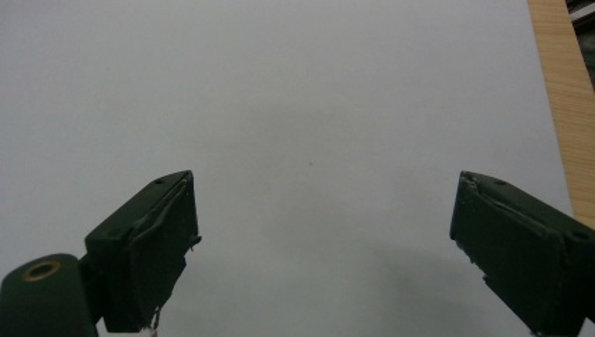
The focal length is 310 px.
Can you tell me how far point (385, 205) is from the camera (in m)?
0.142

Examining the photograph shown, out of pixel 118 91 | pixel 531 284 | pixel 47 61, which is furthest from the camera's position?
pixel 47 61

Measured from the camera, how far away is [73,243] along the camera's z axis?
142mm

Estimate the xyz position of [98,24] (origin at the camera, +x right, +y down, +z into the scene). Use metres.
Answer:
(-0.149, -0.108, 0.227)

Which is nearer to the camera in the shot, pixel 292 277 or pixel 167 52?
pixel 292 277

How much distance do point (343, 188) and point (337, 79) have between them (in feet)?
0.235

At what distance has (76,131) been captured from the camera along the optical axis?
6.92 inches

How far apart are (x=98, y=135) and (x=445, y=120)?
193 mm

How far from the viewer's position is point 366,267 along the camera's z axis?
0.426ft

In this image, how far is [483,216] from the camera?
3.14 inches

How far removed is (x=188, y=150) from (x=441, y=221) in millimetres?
131

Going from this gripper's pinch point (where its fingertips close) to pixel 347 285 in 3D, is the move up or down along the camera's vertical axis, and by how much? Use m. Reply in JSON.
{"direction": "down", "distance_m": 0.042}

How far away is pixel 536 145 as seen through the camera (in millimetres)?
154

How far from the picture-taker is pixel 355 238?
13.6cm

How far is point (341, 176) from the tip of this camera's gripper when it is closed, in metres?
0.041

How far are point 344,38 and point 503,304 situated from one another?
0.549 ft

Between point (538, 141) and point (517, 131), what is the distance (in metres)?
0.011

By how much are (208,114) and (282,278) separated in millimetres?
101

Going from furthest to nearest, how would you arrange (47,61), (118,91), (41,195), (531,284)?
1. (47,61)
2. (118,91)
3. (41,195)
4. (531,284)

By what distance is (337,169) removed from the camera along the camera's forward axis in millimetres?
153

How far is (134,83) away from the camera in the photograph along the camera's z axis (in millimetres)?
192

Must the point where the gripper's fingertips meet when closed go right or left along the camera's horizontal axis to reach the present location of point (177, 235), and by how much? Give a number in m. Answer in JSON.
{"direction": "left", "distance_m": 0.040}

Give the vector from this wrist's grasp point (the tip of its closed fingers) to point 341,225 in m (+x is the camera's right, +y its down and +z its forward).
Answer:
(0.012, 0.019, 0.027)

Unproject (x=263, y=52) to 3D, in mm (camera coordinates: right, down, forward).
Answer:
(-22, -75, 197)

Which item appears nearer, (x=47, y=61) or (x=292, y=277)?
(x=292, y=277)

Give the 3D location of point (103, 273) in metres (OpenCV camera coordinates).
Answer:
(-0.040, 0.022, 0.062)
